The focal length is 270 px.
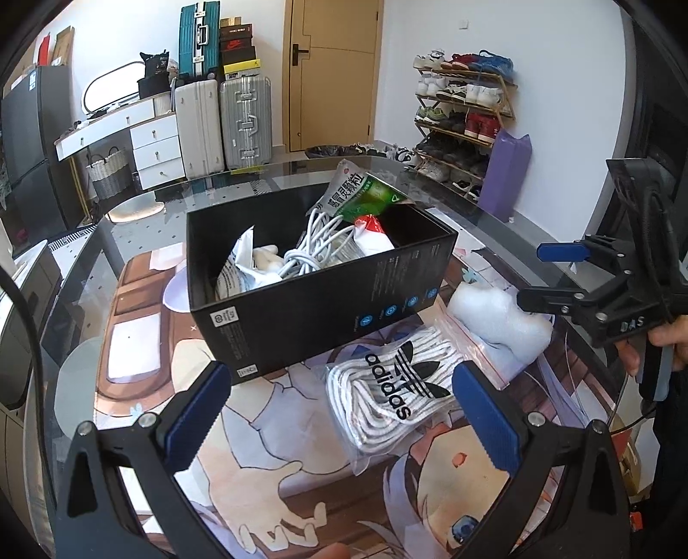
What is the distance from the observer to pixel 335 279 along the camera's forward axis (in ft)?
0.468

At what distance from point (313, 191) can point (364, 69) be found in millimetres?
2581

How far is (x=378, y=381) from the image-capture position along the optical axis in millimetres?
143

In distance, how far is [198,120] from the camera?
1.282 m

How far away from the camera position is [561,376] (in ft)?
0.537

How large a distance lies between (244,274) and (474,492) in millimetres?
203

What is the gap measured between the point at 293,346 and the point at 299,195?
134 mm

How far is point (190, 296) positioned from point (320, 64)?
251.9 cm

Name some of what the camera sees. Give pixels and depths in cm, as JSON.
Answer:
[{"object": "shoe rack", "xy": [465, 116], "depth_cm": 129.4}, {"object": "black box", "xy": [310, 314], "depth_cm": 15.0}, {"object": "purple mat", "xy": [503, 176], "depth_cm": 114.6}]

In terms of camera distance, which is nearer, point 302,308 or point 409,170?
point 302,308

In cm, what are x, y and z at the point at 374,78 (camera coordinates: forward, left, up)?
(198.2, -30.6, 202.2)

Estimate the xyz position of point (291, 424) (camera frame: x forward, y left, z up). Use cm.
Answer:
(14.2, 3.1, -8.3)

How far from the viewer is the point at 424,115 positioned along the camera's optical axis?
1.455 meters

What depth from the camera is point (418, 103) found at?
1.762m

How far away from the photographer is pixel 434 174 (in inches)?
66.94

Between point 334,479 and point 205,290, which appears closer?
point 334,479

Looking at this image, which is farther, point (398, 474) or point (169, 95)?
point (169, 95)

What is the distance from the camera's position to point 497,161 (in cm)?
112.5
